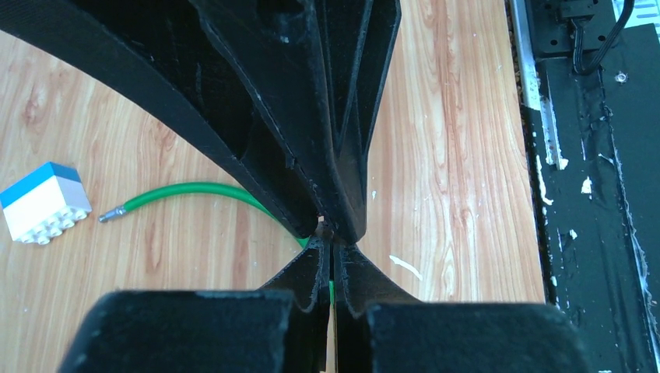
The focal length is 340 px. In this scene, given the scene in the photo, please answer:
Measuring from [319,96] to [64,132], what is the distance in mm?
457

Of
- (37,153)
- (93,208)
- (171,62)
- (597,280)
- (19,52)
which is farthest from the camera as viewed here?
(19,52)

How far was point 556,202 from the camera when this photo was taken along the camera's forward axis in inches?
11.35

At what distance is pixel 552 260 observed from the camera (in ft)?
0.91

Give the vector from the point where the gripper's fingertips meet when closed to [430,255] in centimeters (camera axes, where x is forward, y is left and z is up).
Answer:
(14.5, -8.4, -4.0)

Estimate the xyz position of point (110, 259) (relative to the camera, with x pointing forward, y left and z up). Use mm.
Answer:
(345, 234, -73)

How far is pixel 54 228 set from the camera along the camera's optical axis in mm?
350

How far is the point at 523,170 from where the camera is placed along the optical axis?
0.30m

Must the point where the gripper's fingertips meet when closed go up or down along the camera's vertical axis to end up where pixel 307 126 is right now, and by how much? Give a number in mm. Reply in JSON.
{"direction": "up", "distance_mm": 32}

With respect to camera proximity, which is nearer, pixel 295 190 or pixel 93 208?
pixel 295 190

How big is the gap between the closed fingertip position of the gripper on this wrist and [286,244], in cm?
17.8

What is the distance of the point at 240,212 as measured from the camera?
1.095 ft

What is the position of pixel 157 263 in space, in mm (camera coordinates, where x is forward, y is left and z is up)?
(335, 179, -74)

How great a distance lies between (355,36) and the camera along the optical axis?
0.277 feet

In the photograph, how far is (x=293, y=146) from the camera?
8.1 cm

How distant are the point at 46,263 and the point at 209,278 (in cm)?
19.2

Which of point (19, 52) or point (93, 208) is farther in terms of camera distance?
point (19, 52)

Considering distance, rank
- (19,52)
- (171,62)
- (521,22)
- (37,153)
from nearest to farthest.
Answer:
(171,62), (521,22), (37,153), (19,52)

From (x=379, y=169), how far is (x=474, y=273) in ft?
0.41

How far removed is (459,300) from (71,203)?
0.39 metres

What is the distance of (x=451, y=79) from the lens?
0.33 m

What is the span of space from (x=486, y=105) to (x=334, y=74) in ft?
0.92

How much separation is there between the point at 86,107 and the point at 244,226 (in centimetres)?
25.6

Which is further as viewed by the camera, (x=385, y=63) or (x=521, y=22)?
(x=521, y=22)

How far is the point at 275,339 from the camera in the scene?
32 mm

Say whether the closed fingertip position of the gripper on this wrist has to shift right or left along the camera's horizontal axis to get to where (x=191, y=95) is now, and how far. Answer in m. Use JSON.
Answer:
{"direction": "left", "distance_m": 0.030}

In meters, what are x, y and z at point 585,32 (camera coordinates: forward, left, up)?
(0.312, -0.234, 0.148)
